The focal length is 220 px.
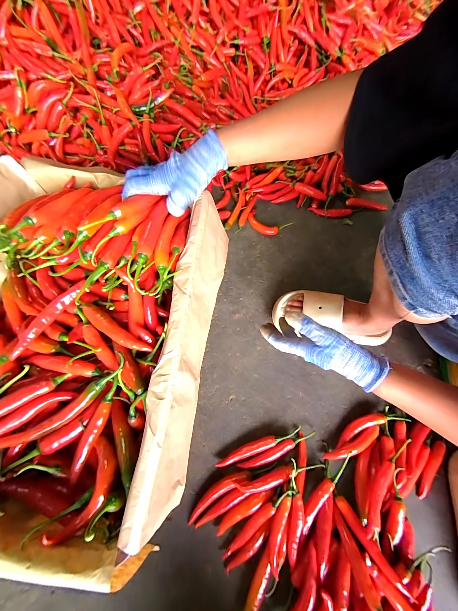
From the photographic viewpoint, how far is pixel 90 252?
28.9 centimetres

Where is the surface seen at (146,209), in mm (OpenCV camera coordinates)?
(-114, -132, 303)

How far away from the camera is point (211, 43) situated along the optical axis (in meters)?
0.699

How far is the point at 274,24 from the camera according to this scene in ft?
2.222

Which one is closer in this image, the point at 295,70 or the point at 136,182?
the point at 136,182

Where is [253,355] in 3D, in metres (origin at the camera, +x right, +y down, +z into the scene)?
(0.052, 0.107, 0.469)

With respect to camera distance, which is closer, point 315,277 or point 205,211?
point 205,211

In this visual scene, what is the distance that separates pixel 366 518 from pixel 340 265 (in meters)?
0.497

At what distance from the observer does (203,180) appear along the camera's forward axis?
0.275 m

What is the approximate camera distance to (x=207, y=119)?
0.620m

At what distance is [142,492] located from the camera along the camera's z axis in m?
0.213

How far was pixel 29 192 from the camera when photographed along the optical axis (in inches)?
14.43

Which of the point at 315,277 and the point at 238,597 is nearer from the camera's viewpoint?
the point at 238,597

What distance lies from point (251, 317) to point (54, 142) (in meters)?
0.629

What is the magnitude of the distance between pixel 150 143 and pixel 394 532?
0.898 metres

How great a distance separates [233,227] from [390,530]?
2.198ft

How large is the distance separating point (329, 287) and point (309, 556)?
1.605 ft

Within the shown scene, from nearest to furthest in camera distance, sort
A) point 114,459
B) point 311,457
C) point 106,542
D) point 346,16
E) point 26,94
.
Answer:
point 106,542, point 114,459, point 311,457, point 26,94, point 346,16

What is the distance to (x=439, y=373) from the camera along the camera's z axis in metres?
0.467

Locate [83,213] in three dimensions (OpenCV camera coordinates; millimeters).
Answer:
(-201, -127, 303)

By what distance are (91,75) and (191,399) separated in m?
0.777

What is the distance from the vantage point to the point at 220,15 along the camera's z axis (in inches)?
26.90

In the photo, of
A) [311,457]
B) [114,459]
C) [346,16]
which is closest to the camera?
[114,459]
